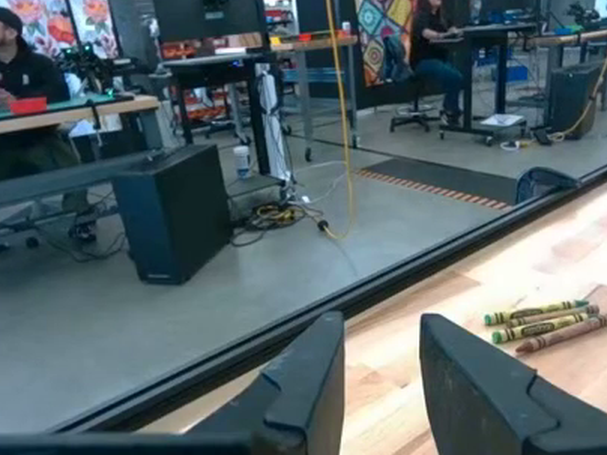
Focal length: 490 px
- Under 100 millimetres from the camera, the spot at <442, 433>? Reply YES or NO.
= YES
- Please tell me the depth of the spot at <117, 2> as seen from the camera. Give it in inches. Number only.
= 126.5
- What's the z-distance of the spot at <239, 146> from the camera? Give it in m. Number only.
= 3.488
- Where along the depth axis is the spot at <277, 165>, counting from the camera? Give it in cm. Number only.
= 356.0
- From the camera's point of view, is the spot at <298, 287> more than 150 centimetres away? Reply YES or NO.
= YES
